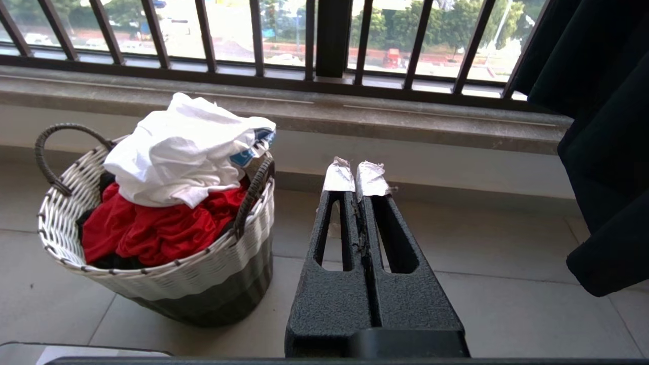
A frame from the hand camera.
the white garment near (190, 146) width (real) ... 8 in
